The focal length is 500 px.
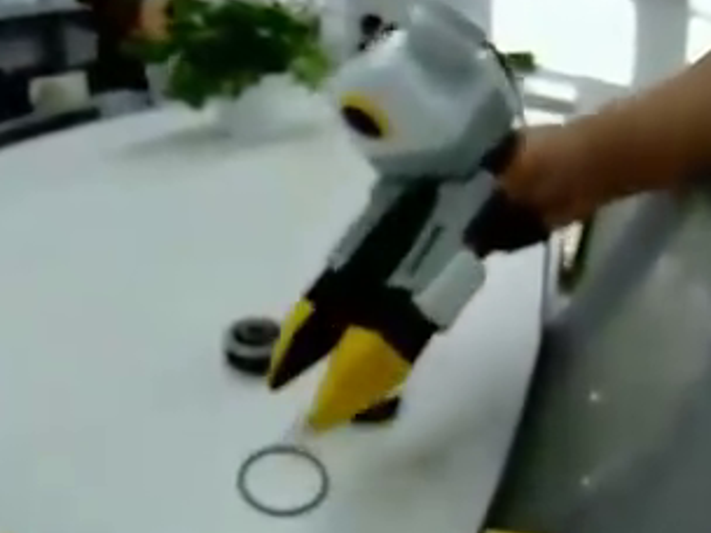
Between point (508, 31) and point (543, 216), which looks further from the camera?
point (508, 31)

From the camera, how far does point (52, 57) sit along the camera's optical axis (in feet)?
7.72

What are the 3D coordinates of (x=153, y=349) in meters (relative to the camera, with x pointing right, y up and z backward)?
(-0.134, -0.055, -0.310)

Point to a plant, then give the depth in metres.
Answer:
[244,45], 0.821 metres

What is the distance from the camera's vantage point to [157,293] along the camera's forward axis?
0.38 metres

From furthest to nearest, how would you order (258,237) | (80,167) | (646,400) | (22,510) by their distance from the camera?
(80,167)
(258,237)
(646,400)
(22,510)

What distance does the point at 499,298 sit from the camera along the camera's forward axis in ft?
1.36

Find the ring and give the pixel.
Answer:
(284, 480)

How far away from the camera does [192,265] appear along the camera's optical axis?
0.43 meters

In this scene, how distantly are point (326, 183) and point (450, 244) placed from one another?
484 mm

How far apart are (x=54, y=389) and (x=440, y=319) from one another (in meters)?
0.23

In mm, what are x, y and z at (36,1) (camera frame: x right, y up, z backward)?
(-1383, 1309, -1733)

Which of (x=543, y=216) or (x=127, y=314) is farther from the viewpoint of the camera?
(x=127, y=314)

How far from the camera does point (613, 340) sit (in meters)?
0.31

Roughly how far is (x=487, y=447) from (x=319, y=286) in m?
0.13

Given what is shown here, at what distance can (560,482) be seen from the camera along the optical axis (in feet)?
0.83

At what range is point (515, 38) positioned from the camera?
178.35 inches

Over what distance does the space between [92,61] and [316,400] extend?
10.327 ft

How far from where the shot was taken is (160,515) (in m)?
0.20
